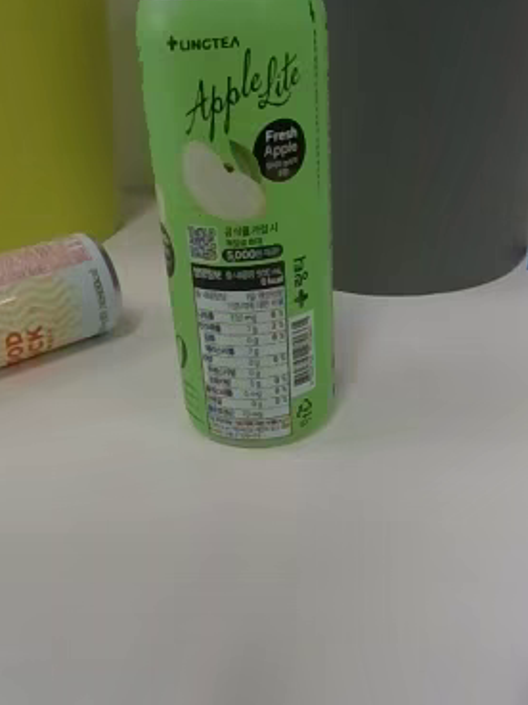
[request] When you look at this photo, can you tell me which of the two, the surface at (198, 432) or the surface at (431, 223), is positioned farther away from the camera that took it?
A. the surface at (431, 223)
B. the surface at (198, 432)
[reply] A
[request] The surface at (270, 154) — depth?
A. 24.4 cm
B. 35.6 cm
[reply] A
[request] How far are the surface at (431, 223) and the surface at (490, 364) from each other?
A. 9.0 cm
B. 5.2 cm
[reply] A
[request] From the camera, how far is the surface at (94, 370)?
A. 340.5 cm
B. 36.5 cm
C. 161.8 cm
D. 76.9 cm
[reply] B
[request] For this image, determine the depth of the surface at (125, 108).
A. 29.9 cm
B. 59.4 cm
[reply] B
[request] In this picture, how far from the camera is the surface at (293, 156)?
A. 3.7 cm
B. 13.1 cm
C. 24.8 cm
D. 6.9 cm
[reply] C
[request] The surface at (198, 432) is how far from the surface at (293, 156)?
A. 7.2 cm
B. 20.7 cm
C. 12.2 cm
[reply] C
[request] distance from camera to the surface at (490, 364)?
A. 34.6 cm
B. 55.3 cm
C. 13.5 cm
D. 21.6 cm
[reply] A
